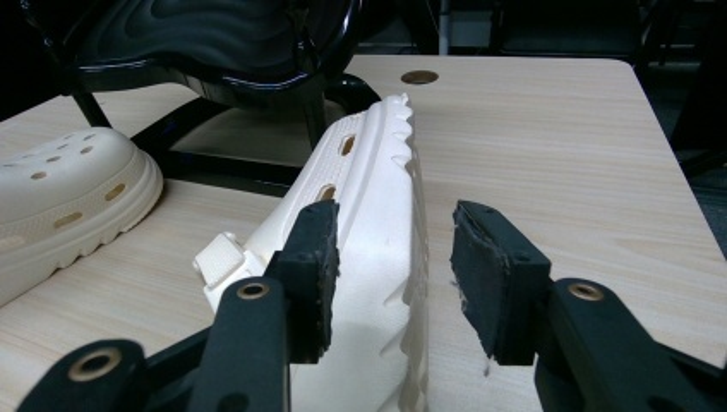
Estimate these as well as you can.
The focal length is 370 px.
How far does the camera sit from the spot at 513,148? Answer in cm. around 34.4 cm
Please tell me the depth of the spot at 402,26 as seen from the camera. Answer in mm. around 2149 mm
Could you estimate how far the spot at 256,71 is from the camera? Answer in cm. around 25.0 cm
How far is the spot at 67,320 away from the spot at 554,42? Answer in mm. around 1363 mm
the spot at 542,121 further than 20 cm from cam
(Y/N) Y
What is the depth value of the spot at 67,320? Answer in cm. around 24.3 cm
